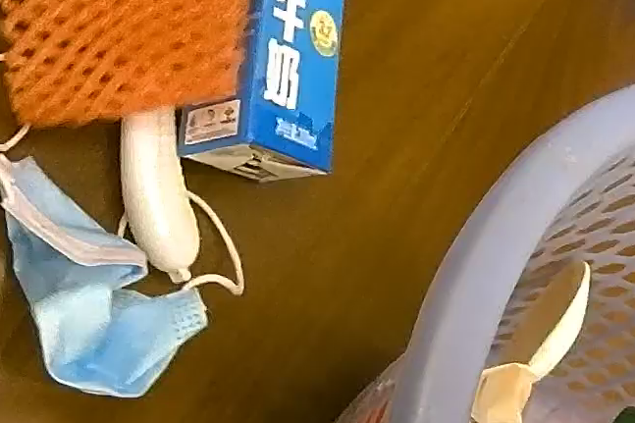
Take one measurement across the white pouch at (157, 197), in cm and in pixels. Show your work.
Real span ≈ 2.4 cm
Edge pixels: (123, 205), (188, 191)
Span in the image = sqrt((188 - 123)^2 + (205 - 191)^2) = 66 px
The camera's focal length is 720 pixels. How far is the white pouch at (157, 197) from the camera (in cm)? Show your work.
Distance from the camera = focal length * real span / span in the image = 720 * 2.4 / 66 = 26.2 cm
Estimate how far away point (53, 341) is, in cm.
18.4
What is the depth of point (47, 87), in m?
0.21
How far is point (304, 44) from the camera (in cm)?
25.3
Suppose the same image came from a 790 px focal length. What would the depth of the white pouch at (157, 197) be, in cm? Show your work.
Distance from the camera = focal length * real span / span in the image = 790 * 2.4 / 66 = 28.7 cm
